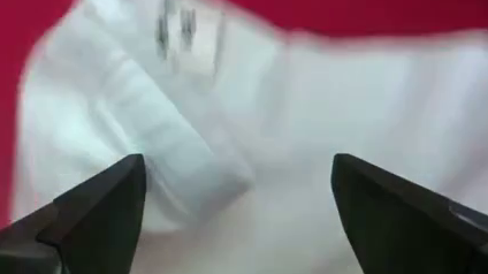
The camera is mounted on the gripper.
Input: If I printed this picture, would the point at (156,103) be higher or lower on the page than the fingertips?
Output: higher
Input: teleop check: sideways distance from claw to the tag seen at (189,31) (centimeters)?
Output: 1.7 centimeters left
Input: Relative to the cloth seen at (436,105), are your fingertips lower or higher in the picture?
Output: lower
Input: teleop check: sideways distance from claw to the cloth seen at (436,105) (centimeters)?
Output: 9.3 centimeters right
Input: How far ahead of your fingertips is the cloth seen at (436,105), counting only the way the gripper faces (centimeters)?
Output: 5.9 centimeters
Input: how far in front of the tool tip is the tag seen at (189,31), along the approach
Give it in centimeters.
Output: 8.2 centimeters
